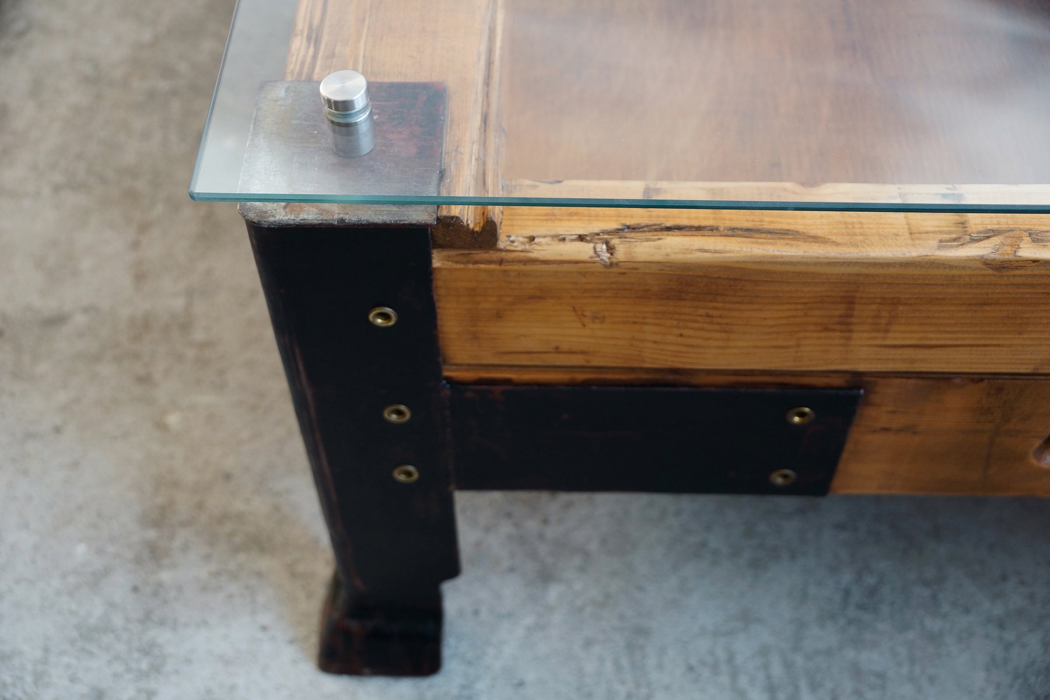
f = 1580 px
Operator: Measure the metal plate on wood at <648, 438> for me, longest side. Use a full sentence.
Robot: The maximum extent of the metal plate on wood at <648, 438> is roughly 21.1 cm.
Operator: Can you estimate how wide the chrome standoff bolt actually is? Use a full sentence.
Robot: From the image, the width of the chrome standoff bolt is estimated at 2.1 cm.
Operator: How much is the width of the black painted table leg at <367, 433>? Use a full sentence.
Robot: The black painted table leg at <367, 433> is approximately 7.4 cm in width.
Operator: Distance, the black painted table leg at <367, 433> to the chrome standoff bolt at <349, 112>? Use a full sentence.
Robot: Between the black painted table leg at <367, 433> and the chrome standoff bolt at <349, 112>, the distance is 20.4 cm.
